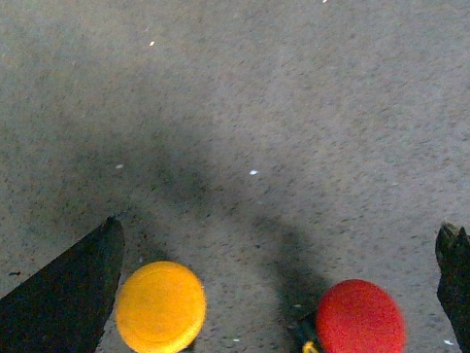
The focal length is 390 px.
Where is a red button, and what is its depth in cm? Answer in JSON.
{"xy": [360, 327], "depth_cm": 16.0}
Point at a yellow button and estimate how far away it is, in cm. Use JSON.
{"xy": [161, 309], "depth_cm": 15.7}
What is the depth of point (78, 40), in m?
0.345
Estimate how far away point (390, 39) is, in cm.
35.9
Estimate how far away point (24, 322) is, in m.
0.064
